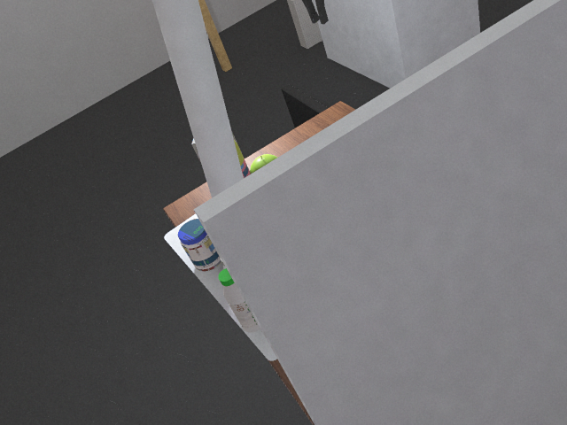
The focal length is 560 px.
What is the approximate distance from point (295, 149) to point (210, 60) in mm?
537

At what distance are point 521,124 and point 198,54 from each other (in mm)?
537

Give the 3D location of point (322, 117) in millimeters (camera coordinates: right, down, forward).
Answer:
(104, -252, 1483)

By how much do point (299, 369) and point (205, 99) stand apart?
21.23 inches

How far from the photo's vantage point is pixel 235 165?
40.25 inches

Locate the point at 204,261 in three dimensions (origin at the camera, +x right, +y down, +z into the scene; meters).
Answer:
(-0.164, 0.102, 1.161)

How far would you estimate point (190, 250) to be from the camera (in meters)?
1.140

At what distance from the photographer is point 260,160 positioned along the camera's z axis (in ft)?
4.232

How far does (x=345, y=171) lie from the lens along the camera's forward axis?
44.1 cm

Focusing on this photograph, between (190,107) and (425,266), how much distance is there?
1.764 feet

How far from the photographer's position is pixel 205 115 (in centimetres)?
94.5

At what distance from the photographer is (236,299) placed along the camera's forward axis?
3.179 ft

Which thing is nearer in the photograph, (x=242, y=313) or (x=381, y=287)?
(x=381, y=287)

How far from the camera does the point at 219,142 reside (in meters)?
0.979

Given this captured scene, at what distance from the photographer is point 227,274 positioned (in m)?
0.957

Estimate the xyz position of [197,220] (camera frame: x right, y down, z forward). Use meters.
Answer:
(-0.179, 0.018, 1.161)

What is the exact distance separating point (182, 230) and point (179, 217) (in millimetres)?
211

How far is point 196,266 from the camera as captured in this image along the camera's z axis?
3.881 feet

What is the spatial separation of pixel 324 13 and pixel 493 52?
599 mm
